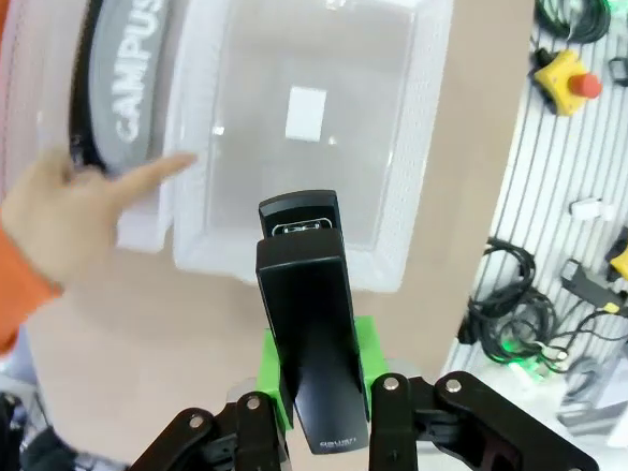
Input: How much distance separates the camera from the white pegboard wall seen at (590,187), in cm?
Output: I'd say 54.6 cm.
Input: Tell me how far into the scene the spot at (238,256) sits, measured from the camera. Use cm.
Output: It's 36.9 cm away.
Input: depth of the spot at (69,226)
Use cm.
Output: Approximately 21.0 cm.
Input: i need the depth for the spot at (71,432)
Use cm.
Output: Maybe 51.0 cm.
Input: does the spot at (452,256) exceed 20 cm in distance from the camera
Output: Yes.
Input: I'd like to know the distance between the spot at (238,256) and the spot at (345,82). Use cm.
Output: Just about 20.2 cm.
